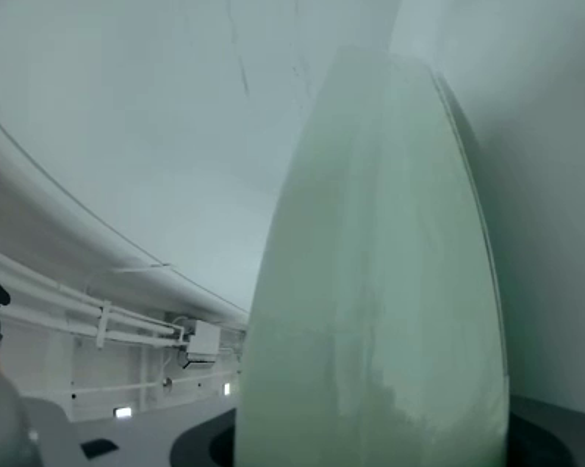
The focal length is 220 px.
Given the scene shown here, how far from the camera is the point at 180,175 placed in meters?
0.92

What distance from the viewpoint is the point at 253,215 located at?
1129 mm

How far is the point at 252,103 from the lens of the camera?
607 millimetres

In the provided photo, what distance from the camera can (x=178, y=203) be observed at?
1108 millimetres

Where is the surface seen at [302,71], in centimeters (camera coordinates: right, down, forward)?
(0.2, -39.2, 50.2)

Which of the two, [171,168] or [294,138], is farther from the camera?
[171,168]

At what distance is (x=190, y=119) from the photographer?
2.209 ft

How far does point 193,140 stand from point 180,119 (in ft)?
0.28

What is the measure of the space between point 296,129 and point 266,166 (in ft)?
0.65

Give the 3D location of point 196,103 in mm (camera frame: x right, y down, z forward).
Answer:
(-288, -371, 622)

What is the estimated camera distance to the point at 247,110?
0.63 metres

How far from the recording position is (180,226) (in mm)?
1321

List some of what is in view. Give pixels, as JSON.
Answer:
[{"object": "sleeve", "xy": [382, 369]}]

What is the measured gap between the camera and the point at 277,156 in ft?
2.53

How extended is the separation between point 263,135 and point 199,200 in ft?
1.71

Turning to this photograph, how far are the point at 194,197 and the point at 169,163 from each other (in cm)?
22.0
